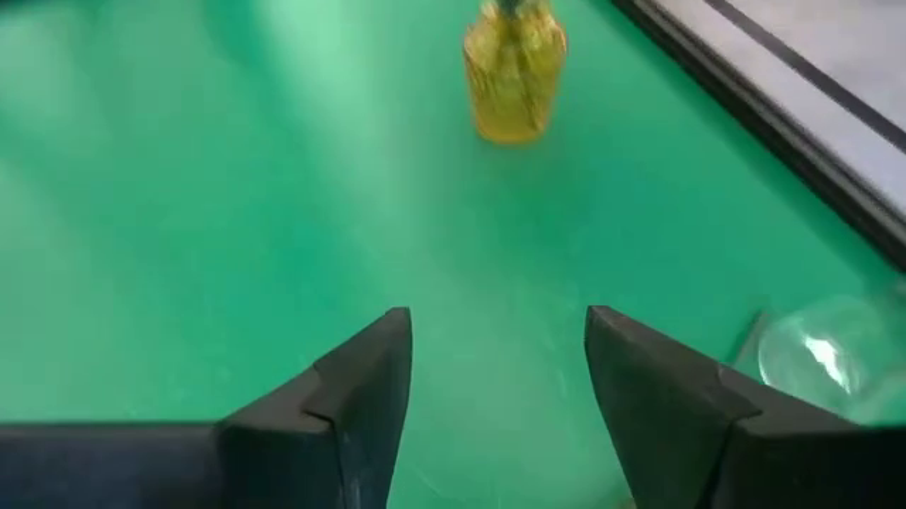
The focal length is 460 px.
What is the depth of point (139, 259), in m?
0.342
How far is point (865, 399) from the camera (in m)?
0.252
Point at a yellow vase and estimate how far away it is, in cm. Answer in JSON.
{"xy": [513, 85], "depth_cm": 31.7}
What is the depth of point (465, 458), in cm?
25.8
